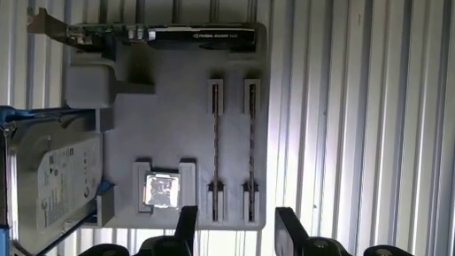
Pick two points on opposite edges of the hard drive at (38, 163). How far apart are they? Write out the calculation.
Physical size ~ 10.6 cm
Endpoints: (37, 110), (42, 254)
Apparent size = sqrt((42 - 37)**2 + (254 - 110)**2) = 144 px
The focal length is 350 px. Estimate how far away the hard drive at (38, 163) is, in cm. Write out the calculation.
Depth = focal length * physical size / apparent size = 350 * 10.6 / 144 = 25.8 cm
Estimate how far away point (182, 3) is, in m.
0.364
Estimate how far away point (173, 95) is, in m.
0.359
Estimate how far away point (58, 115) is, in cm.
28.0
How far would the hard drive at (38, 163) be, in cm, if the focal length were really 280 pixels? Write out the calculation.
Depth = focal length * physical size / apparent size = 280 * 10.6 / 144 = 20.6 cm
